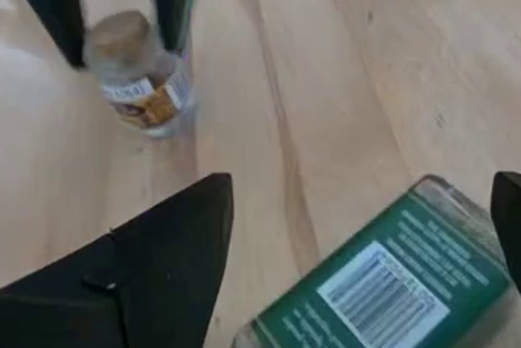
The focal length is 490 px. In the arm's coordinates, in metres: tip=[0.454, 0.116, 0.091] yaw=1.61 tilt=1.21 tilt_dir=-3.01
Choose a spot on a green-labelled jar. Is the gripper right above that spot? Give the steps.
Green-labelled jar: at (387, 278)
Where the gripper would land: (386, 282)
Error right in the image: about 0.000 m
Error up in the image: about 0.001 m
Image right, in the arm's axes = (cos(yaw), sin(yaw)) = (cos(1.61), sin(1.61)) = (-0.039, 0.999)
Image up, in the arm's axes = (-sin(yaw), cos(yaw)) = (-0.999, -0.039)
Move = error right * image right + error up * image up = 0.000 * (-0.039, 0.999) + 0.001 * (-0.999, -0.039) = (-0.001, 0.000) m
Target = tip + move = (0.454, 0.116) + (-0.001, 0.000) = (0.453, 0.116) m
Distance to move = sqrt((-0.001)^2 + 0.000^2) = 0.001 m
Lined up (within 0.02 m)? 0.001 < 0.02, so yes
